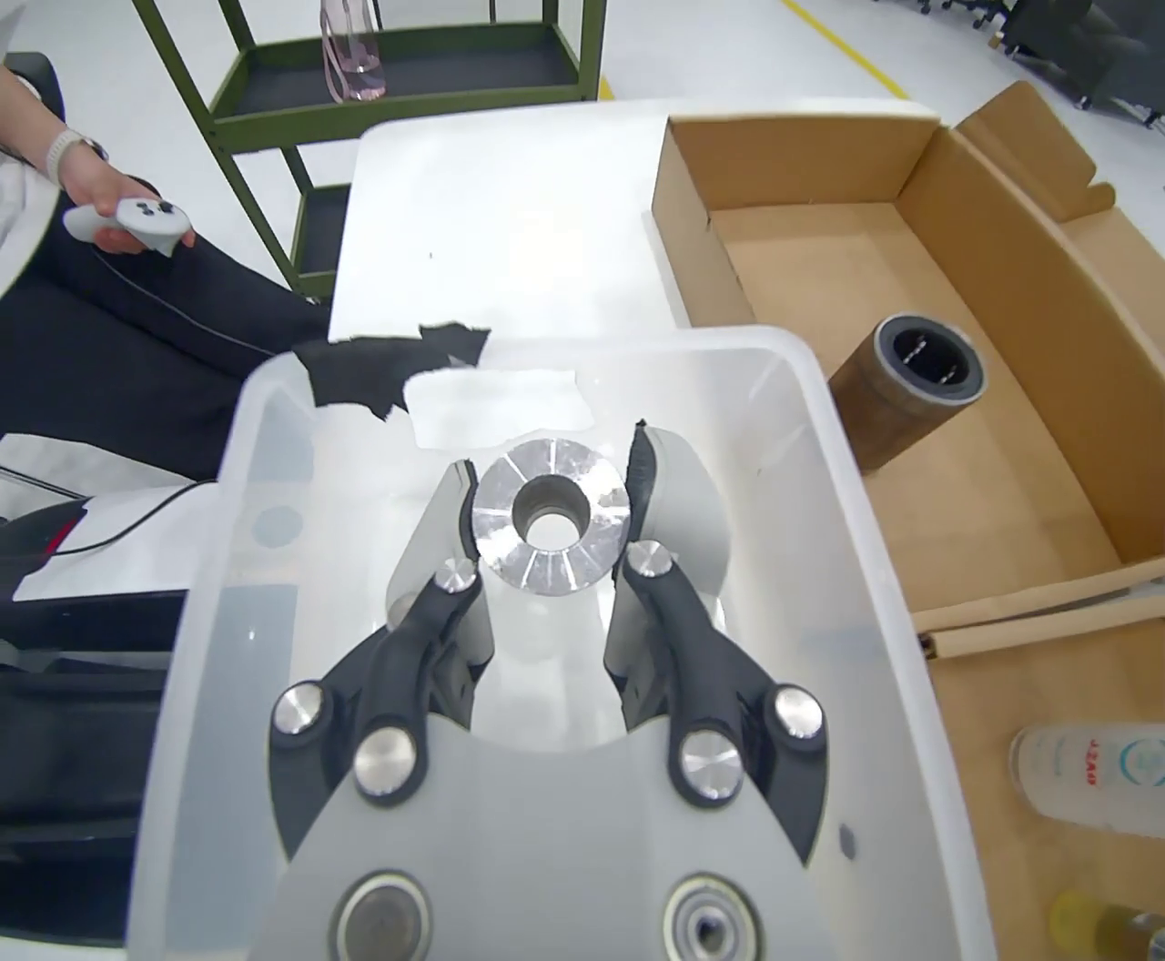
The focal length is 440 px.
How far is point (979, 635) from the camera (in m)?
0.13
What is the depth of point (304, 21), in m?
1.93
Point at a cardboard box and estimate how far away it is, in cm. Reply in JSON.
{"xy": [819, 228], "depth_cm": 32.0}
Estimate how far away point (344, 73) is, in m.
0.75
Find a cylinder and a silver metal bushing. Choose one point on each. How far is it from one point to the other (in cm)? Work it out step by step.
Cylinder: at (887, 369), depth ≈ 17.7 cm
Silver metal bushing: at (548, 475), depth ≈ 11.4 cm
Offset across the image ≈ 14.6 cm
Depth offset = 17.7 - 11.4 = 6.3 cm
Straight-line distance = √(offset across the image² + depth offset²) = √(14.6² + 6.3²) = 15.9 cm
